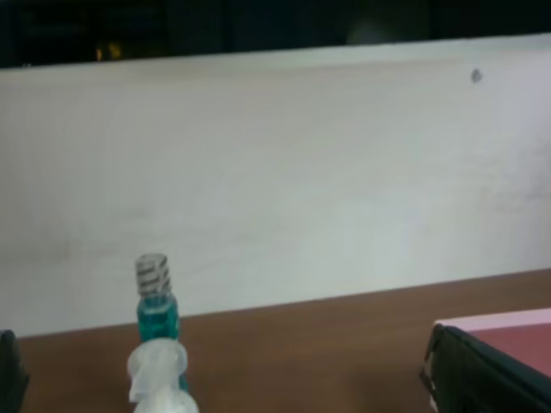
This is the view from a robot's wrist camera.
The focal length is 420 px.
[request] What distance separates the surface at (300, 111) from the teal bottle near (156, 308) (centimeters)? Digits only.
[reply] 36.3
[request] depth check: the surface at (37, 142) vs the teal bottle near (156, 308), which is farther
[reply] surface at (37, 142)
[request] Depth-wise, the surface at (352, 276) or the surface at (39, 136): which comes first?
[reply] surface at (39, 136)
